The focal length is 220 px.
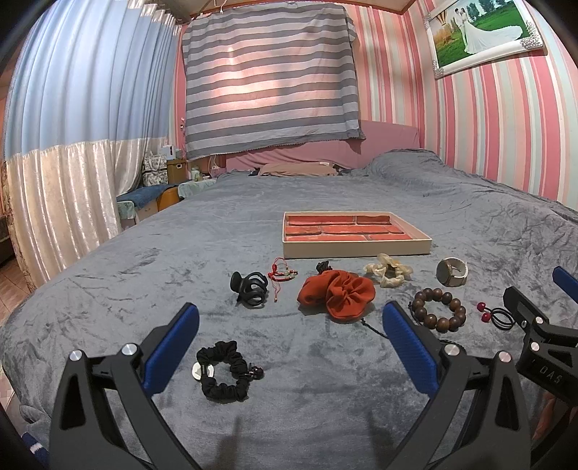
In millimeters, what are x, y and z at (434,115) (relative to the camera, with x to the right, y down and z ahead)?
(1396, -1167, 1571)

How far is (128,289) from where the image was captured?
0.319 metres

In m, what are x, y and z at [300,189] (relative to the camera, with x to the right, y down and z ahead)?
(0.057, -0.259, 1.189)

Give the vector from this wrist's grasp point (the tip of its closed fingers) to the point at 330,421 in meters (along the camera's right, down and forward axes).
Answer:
(0.035, 0.123, 0.010)

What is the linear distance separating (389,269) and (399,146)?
2.075 m

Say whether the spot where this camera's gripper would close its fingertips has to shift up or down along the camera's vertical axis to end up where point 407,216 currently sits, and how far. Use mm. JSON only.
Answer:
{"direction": "up", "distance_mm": 110}

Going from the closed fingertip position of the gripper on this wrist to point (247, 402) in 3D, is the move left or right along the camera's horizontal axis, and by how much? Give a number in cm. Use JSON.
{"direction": "left", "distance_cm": 3.9}

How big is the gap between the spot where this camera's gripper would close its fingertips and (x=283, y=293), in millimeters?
208

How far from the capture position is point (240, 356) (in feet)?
0.665

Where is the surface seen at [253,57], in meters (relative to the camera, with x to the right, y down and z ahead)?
(-0.364, -1.781, 1.652)

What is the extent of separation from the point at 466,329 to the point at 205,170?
2.433 metres

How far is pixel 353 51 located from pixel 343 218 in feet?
7.378

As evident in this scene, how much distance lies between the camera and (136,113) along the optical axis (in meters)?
1.496

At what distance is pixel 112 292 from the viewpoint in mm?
303

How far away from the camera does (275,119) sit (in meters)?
1.897

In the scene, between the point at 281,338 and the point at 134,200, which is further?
the point at 134,200

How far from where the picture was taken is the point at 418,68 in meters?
1.569

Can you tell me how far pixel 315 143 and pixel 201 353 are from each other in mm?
2083

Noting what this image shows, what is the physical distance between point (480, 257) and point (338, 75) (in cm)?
207.1

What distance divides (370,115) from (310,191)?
1525 millimetres

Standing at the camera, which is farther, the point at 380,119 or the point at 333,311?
the point at 380,119

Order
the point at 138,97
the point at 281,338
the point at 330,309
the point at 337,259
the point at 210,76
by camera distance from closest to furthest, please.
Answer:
the point at 281,338 → the point at 330,309 → the point at 337,259 → the point at 138,97 → the point at 210,76

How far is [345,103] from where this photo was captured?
1772 mm

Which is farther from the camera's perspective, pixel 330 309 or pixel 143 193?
pixel 143 193

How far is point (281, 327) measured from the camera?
26.4 centimetres

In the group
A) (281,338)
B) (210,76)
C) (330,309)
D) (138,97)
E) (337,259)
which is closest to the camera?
(281,338)

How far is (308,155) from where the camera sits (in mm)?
2020
